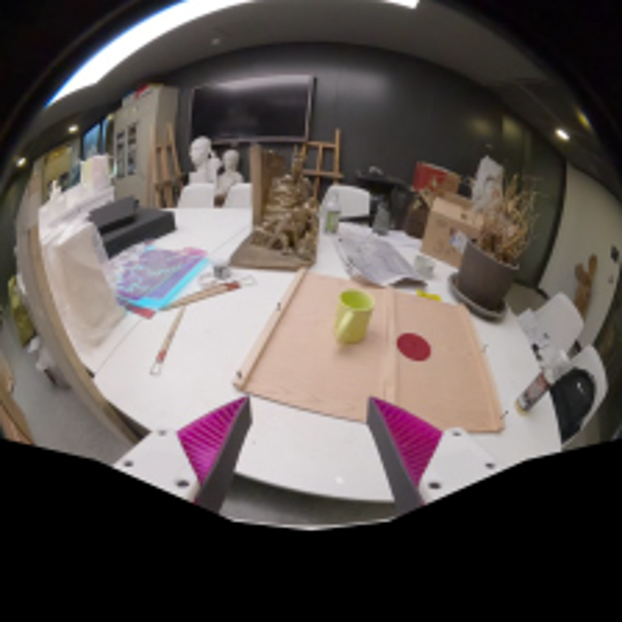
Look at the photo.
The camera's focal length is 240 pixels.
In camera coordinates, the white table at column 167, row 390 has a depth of 0.4 meters.
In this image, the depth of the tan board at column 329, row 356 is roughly 0.5 meters.
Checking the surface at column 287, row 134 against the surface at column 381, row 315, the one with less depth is the surface at column 381, row 315.
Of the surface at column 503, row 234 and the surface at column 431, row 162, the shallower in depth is the surface at column 503, row 234.
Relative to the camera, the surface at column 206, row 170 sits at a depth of 2.2 meters.
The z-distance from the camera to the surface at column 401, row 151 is 2.0 meters.
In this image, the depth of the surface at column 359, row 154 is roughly 2.2 meters.
